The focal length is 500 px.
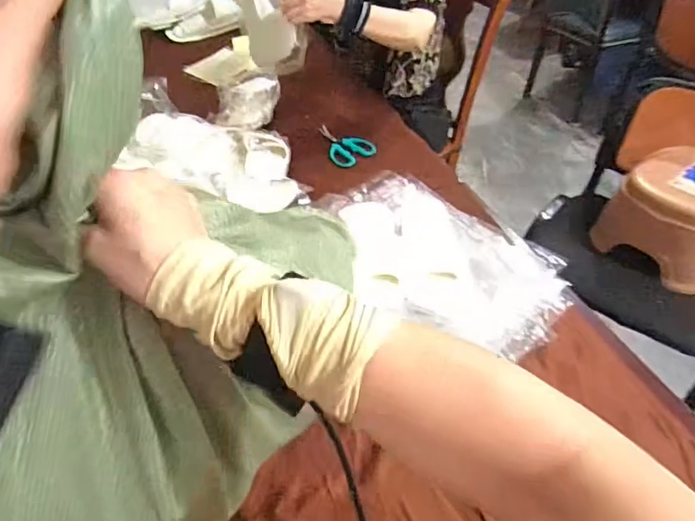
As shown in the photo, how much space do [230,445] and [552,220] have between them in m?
1.294

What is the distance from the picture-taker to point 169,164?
967 mm

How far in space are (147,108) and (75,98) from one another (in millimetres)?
938

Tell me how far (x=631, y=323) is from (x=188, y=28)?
1.554 meters

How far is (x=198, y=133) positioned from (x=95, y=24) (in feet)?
2.679

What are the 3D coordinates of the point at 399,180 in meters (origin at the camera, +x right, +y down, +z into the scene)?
(0.109, -0.168, 1.048)

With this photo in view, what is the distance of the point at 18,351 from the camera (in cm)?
22.8

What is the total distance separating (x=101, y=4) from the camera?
20.6cm

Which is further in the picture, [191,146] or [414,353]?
[191,146]

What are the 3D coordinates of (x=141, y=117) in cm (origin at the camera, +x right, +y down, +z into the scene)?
(-44.0, -30.7, 102.7)

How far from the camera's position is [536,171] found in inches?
89.06

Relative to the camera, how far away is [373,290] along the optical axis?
84.7cm

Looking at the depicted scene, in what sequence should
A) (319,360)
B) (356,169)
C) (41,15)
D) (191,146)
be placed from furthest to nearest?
(356,169), (191,146), (319,360), (41,15)

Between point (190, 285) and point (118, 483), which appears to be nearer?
point (190, 285)

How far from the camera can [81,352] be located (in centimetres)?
33.5

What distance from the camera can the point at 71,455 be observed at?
1.093 ft

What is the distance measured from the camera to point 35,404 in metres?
0.317

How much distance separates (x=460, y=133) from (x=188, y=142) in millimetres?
1053

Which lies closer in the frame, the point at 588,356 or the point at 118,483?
the point at 118,483

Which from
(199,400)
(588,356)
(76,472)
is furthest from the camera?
(588,356)

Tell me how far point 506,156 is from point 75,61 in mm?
2275

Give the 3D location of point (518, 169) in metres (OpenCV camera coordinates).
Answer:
(0.759, -0.413, 2.262)

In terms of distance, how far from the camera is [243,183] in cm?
94.2
